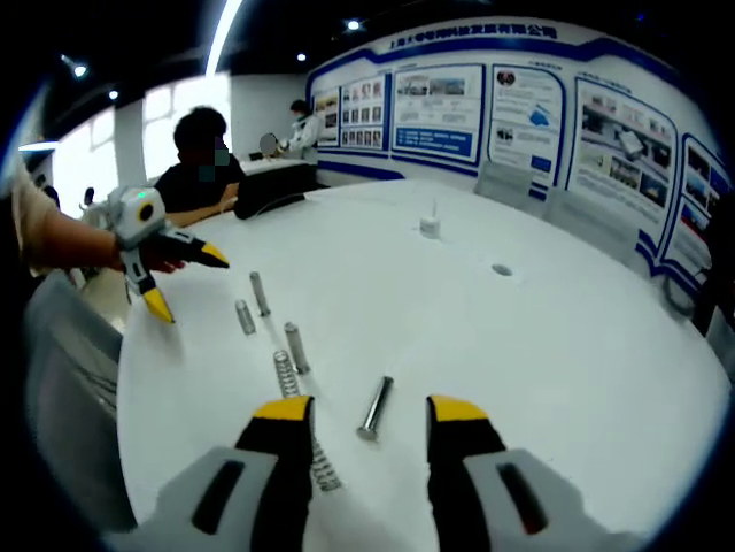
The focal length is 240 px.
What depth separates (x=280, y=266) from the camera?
0.374m

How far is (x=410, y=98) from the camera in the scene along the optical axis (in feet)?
6.916

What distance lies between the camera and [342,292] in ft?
1.046

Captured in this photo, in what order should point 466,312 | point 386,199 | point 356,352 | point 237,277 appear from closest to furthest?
point 356,352 < point 466,312 < point 237,277 < point 386,199

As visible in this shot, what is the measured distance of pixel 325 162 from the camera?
3.937 m

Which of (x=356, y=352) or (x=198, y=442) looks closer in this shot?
(x=198, y=442)

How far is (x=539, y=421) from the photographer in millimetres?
159

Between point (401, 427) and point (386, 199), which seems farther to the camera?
point (386, 199)

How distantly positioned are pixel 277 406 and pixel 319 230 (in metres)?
0.446

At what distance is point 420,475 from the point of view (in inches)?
5.28

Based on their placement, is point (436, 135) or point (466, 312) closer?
point (466, 312)

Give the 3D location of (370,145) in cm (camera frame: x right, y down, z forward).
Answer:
(-1.8, -189.0, 291.7)

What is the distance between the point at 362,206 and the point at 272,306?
1.494 feet

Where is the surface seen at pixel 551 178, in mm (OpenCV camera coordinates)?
(1438, -840, 1396)

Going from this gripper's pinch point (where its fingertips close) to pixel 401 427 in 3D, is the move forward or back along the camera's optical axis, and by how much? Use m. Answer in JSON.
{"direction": "forward", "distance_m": 0.045}

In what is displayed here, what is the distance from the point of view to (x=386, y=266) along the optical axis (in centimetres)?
38.1

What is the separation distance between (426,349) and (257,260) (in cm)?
31.4

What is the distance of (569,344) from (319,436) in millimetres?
316

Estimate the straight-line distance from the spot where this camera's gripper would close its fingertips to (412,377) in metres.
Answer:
0.097

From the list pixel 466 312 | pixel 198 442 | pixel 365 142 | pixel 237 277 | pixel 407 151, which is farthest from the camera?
pixel 365 142

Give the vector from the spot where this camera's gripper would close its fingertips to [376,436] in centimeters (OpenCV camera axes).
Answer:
(-0.1, 5.6, 3.5)

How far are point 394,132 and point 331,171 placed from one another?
67.42 inches

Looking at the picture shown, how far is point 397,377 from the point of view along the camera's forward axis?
0.695 feet

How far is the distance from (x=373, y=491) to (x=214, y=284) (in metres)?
0.352

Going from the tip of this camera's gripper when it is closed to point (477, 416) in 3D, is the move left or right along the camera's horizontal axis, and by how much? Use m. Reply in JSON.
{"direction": "right", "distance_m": 0.040}

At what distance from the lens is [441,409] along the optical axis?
9.1 cm

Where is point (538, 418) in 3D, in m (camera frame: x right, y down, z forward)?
(0.157, 0.127, 0.162)
